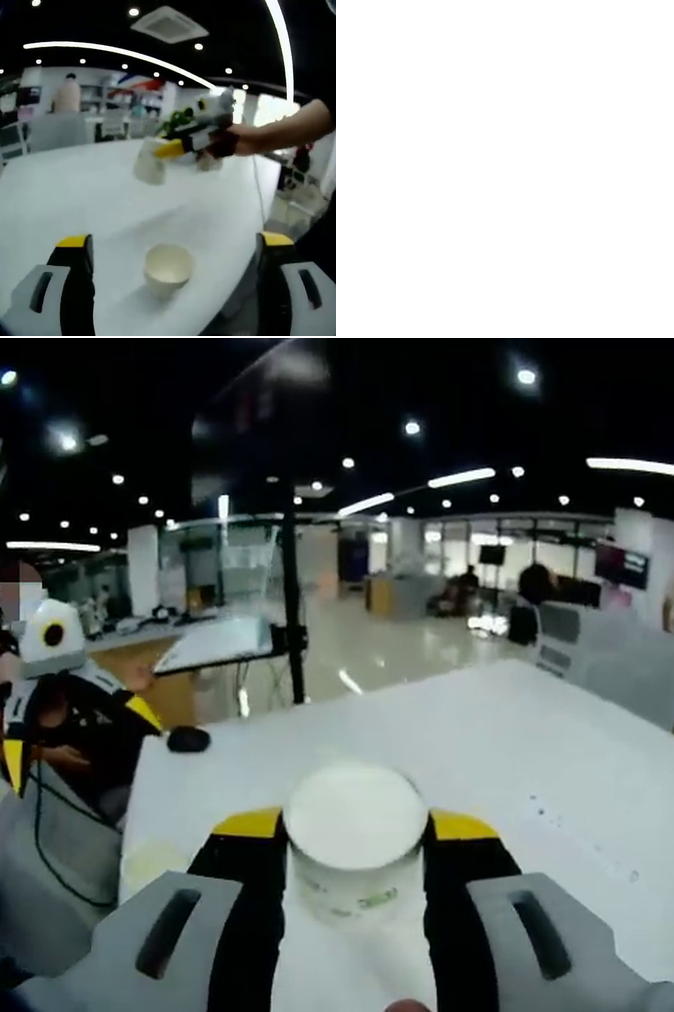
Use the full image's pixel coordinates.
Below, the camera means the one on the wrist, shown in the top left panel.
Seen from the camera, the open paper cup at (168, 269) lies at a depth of 0.165 metres.
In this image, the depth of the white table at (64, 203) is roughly 0.395 metres.
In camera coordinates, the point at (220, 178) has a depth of 0.785 metres.
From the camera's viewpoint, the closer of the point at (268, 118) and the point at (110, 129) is the point at (110, 129).
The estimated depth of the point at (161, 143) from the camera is 0.268 metres.
